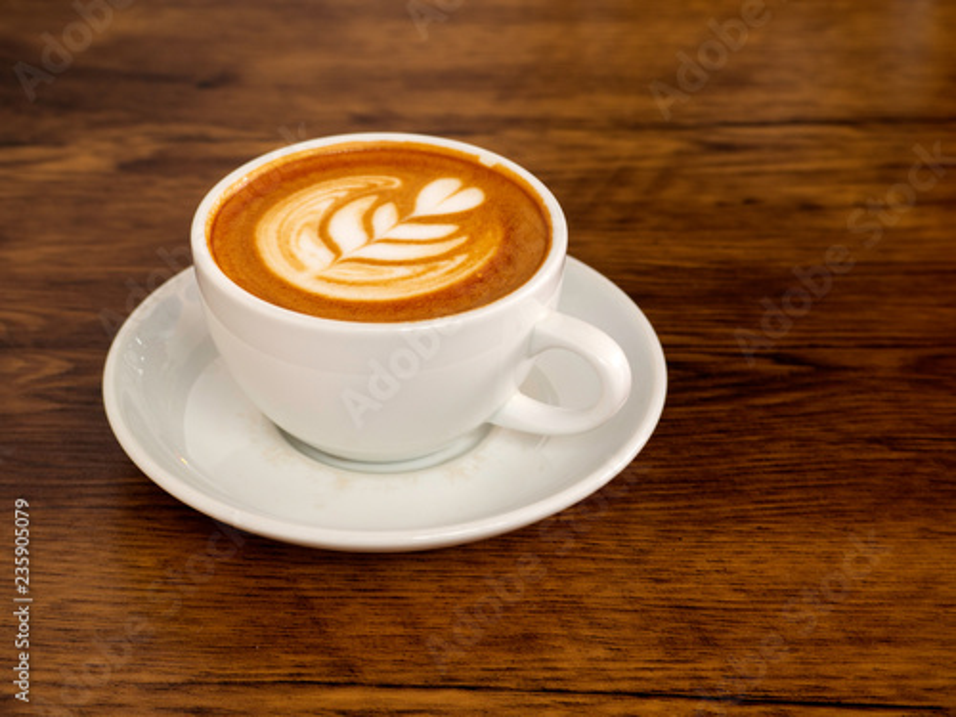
| longest side of the white saucer | 14.2 centimeters. |
| the white ceramic cup at column 406, row 356 width estimate | 10.9 centimeters. |
| object length the espresso coffee | 9.4 centimeters. |
